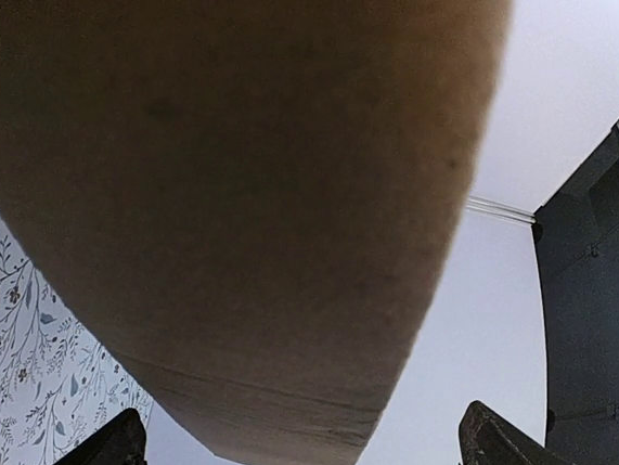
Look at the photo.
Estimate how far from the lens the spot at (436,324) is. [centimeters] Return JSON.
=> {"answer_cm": 84.4}
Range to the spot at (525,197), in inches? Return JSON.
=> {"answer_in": 36.9}
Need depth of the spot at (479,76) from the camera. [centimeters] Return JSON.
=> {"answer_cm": 2.6}
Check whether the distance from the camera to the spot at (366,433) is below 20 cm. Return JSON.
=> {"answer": true}
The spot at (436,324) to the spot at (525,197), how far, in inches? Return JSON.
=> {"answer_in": 18.0}
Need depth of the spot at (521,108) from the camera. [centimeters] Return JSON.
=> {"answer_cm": 67.4}
